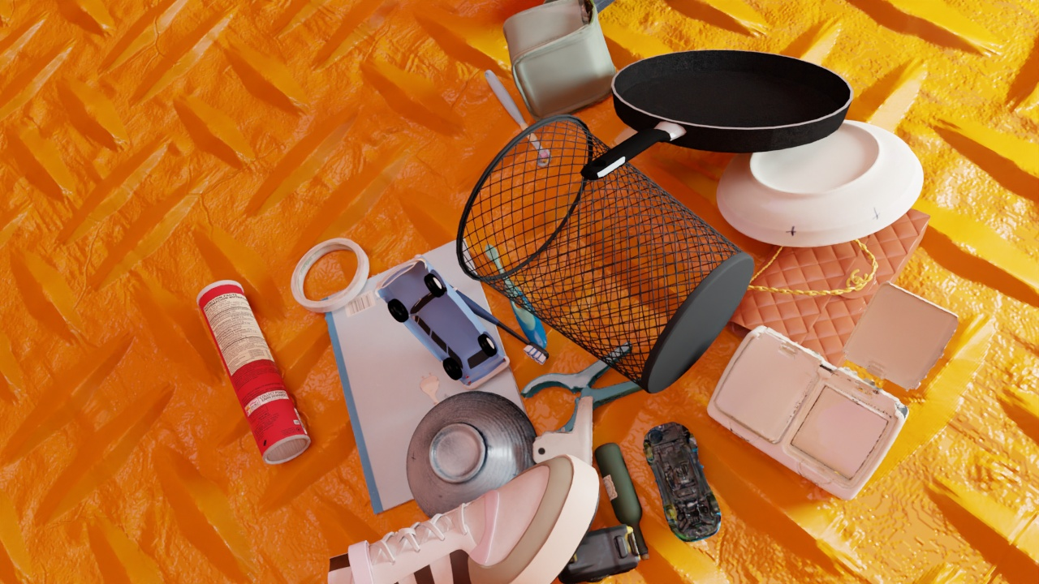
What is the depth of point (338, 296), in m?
0.84
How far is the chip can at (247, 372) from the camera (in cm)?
81.2
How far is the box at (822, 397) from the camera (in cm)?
61.9
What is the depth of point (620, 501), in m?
0.66
